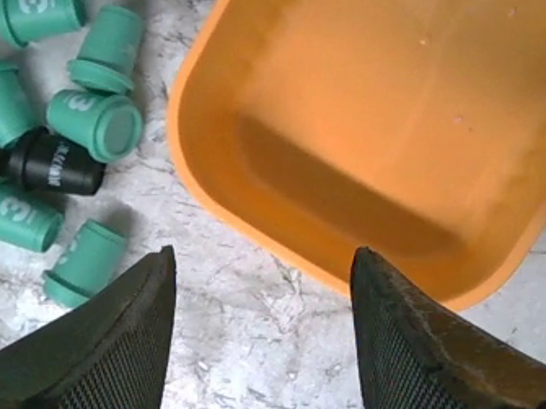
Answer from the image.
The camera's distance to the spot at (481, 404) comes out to sixty-five millimetres.
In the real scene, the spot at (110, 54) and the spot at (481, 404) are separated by two hundred ninety-eight millimetres, point to point.
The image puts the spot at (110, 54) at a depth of three hundred twenty-seven millimetres.
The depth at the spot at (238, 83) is three hundred twenty-nine millimetres.
